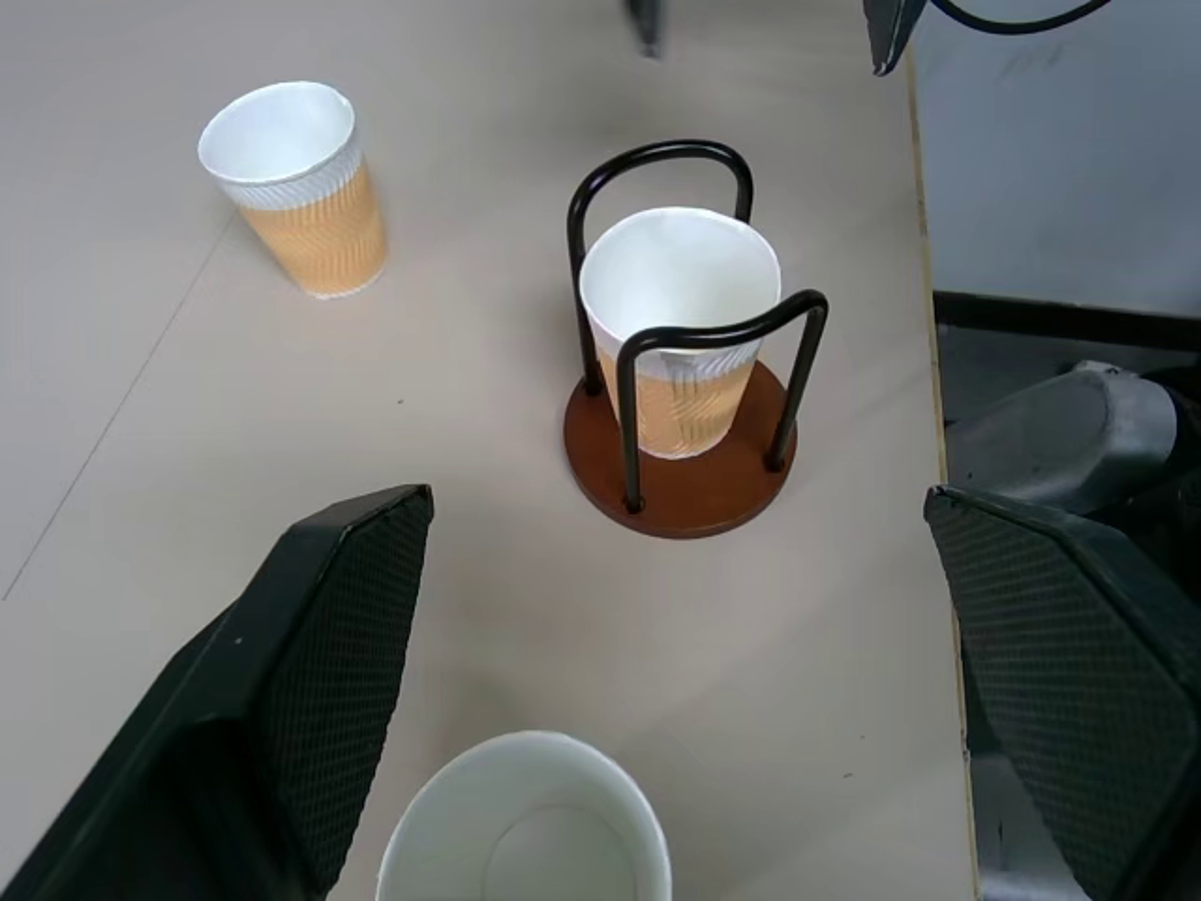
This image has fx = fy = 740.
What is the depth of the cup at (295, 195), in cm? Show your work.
Real size ~ 6.5 cm
Edges: (253, 229), (360, 146)
Size in pixels = sqrt((360 - 253)**2 + (229 - 146)**2) = 135 px
Depth = focal length * real size / size in pixels = 740 * 6.5 / 135 = 35.6 cm
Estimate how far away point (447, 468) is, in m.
0.343
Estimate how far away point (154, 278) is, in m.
0.416
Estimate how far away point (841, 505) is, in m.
0.320
